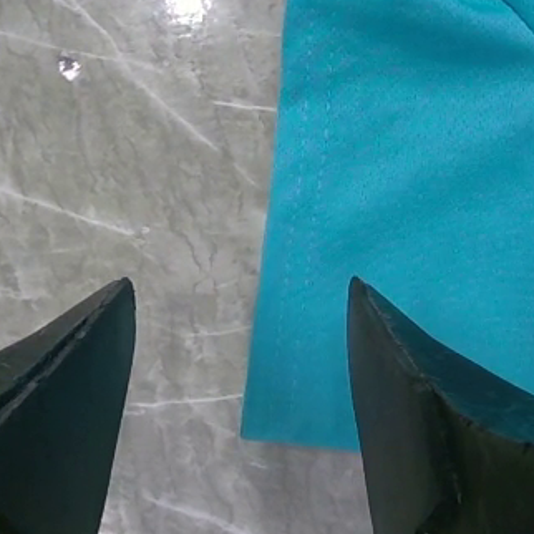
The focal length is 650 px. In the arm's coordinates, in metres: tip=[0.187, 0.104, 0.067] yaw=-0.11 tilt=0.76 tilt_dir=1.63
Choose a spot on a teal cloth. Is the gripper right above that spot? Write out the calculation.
Teal cloth: pixel (529, 130)
Going straight down, the gripper lands at: (274, 251)
Gap right in the picture ~ 0.073 m
Gap up in the picture ~ 0.037 m
Picture right, in the arm's axes = (cos(yaw), sin(yaw)) = (cos(-0.11), sin(-0.11)) = (0.994, -0.110)
Picture up, in the arm's axes = (-sin(yaw), cos(yaw)) = (0.110, 0.994)
Move = gap right * picture right + gap up * picture up = 0.073 * (0.994, -0.110) + 0.037 * (0.110, 0.994) = (0.077, 0.029) m
Goal = tip + move = (0.187, 0.104) + (0.077, 0.029) = (0.264, 0.133) m
Length of the move = sqrt(0.077**2 + 0.029**2) = 0.082 m
Lined up (within 0.02 m)? 0.082 >= 0.02, so no
